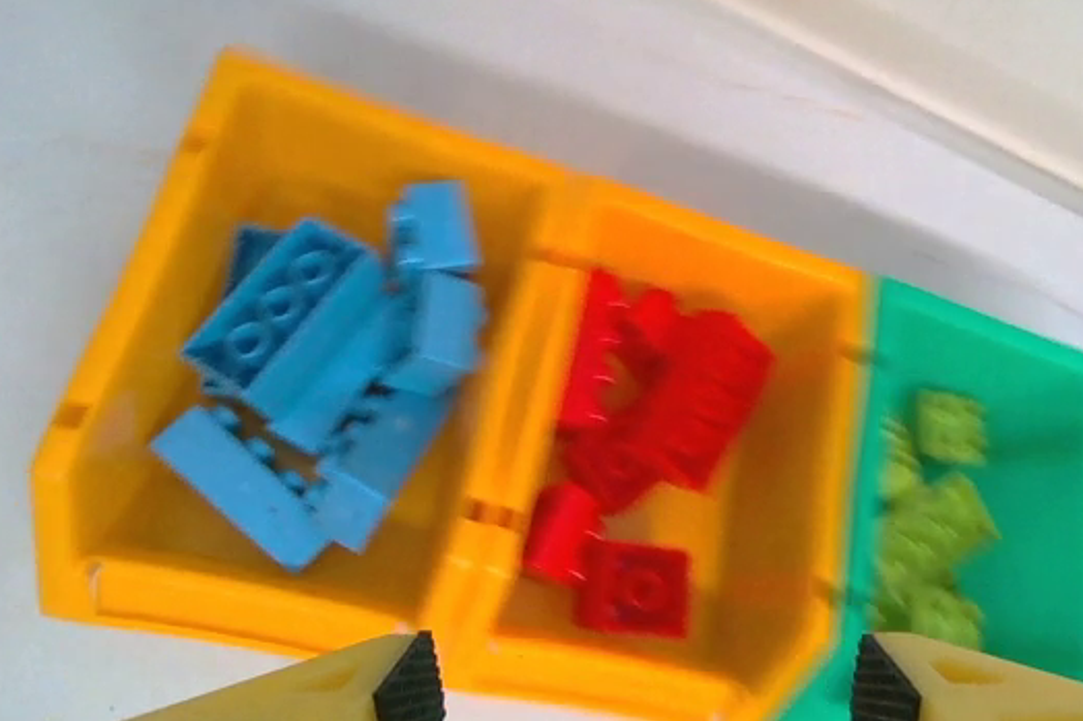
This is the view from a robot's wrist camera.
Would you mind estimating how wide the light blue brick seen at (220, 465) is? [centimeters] 2.2
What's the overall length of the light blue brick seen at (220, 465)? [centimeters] 6.3
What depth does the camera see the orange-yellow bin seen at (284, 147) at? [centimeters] 28.3
